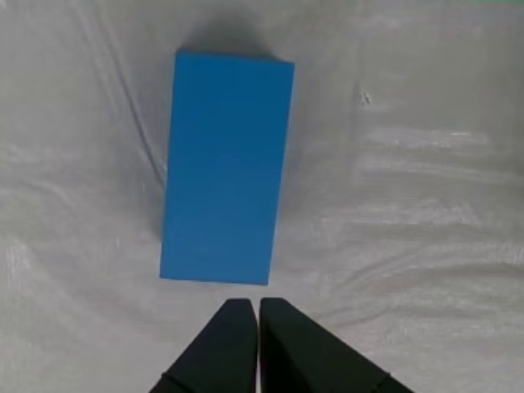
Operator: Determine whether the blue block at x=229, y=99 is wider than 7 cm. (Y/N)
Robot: N.
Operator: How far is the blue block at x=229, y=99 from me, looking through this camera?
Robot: About 20.7 cm.
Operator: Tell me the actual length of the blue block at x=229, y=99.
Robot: About 7.9 cm.
